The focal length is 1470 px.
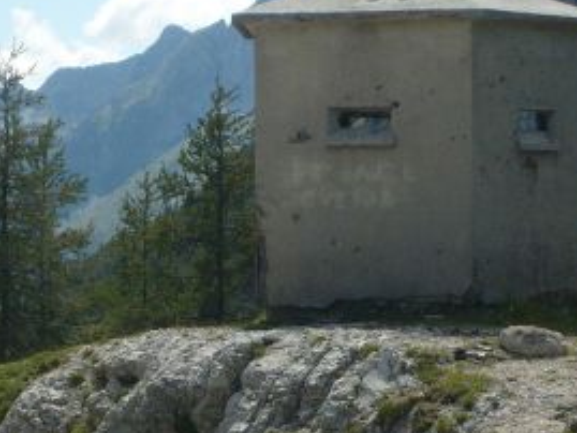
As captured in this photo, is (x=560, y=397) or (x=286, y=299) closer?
(x=560, y=397)

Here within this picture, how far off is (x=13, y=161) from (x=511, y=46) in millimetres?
16435

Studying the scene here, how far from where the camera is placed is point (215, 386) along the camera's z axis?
2040 centimetres

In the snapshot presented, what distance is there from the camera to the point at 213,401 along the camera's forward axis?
20.3 metres

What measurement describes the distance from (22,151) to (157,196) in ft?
14.3

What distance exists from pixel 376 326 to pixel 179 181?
51.9ft

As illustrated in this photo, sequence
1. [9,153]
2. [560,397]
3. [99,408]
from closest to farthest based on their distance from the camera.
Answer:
[560,397]
[99,408]
[9,153]

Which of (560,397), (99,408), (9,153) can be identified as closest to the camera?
(560,397)

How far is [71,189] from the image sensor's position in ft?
129

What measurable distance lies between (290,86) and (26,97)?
18.0 meters

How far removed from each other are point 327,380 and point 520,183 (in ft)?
19.5

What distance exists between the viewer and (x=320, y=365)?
19.9 metres

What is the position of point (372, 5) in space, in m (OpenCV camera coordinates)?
(1.35, -3.40, 23.79)

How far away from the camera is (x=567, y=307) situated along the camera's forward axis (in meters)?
23.8

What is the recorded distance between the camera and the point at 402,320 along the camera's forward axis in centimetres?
2246

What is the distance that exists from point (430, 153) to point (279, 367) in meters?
4.95

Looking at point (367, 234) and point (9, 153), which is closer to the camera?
point (367, 234)

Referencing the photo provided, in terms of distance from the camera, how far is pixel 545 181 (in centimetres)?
2413

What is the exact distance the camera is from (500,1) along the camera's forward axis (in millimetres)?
24247

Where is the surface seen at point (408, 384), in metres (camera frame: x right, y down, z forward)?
(1.53, 2.15, 18.77)

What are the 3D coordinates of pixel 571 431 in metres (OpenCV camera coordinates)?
(3.27, 2.49, 17.00)

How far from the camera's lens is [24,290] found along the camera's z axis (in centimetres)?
3575
